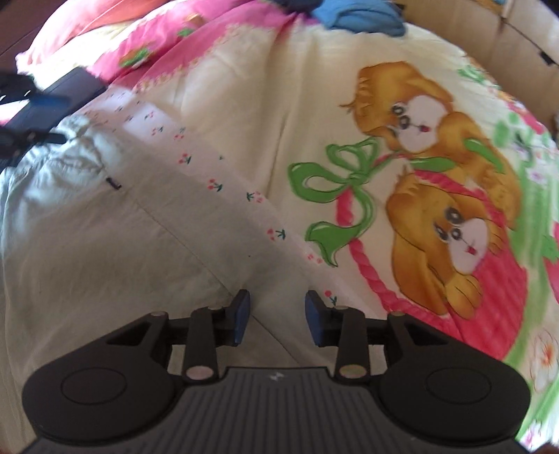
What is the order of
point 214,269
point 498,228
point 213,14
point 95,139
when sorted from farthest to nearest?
point 213,14
point 95,139
point 498,228
point 214,269

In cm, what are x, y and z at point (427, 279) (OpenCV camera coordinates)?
(12.0, 3.6, 17.8)

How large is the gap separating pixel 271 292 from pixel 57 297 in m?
0.166

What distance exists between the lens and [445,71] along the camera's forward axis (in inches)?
14.55

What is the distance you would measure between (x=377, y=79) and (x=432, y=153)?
13.2 centimetres

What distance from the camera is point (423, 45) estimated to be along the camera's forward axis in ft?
1.318

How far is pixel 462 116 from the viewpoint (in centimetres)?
24.1

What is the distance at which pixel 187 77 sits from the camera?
0.838 ft

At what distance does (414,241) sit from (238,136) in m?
0.174

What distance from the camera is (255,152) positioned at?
0.689 ft

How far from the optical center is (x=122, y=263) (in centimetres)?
15.7

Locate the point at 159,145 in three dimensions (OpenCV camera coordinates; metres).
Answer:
(-0.103, -0.079, 0.207)

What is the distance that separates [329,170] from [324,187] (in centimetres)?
2.2

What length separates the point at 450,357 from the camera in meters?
0.053

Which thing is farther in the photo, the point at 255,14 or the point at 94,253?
the point at 255,14

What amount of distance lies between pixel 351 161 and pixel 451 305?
0.537 ft

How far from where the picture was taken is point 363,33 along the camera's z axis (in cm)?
36.8

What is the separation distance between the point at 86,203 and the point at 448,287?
1.023 feet

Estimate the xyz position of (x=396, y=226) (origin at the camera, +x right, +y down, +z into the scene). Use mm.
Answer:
(102, -7, 202)

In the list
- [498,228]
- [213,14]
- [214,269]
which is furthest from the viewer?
[213,14]

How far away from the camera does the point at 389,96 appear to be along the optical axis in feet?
0.863

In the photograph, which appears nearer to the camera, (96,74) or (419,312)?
(419,312)

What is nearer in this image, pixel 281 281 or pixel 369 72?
pixel 281 281
